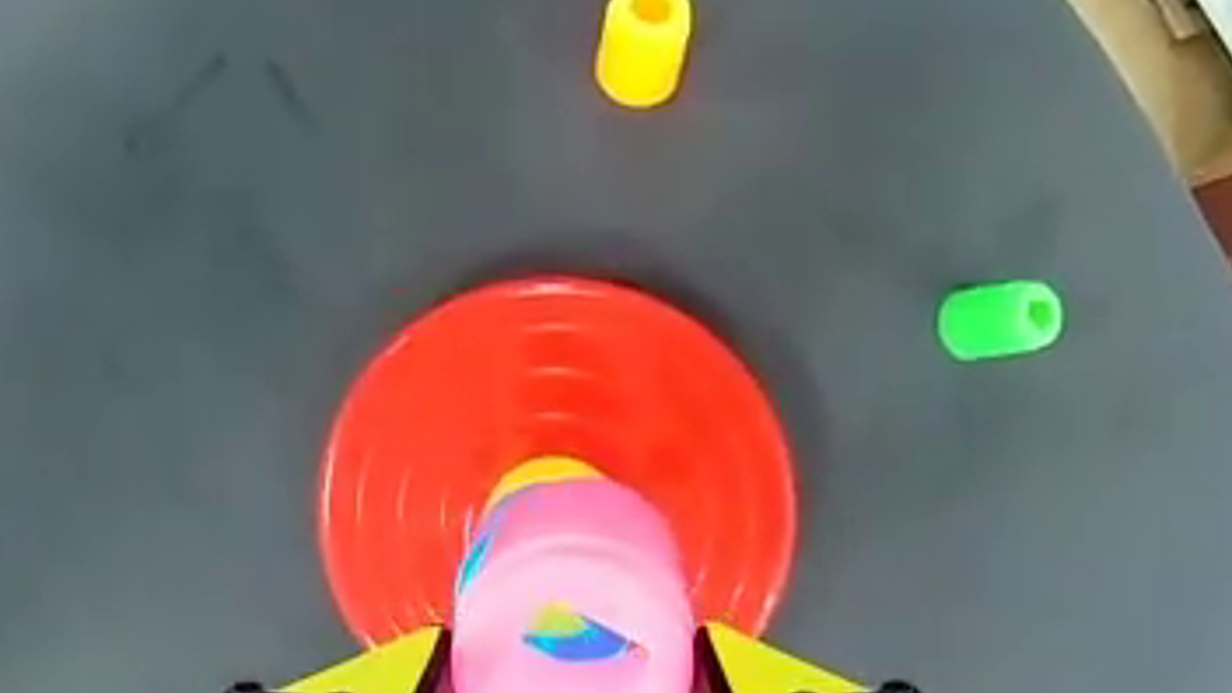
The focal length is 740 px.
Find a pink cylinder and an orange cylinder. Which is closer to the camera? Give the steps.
Pink cylinder: pixel (575, 617), depth ≈ 10.7 cm
Orange cylinder: pixel (652, 15), depth ≈ 22.9 cm
Comparison: 10.7 < 22.9
Closer: pink cylinder
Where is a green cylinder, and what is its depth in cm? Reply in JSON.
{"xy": [1009, 320], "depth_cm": 22.7}
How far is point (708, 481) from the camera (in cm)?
24.8
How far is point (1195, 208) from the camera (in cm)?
27.4
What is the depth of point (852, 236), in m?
0.270
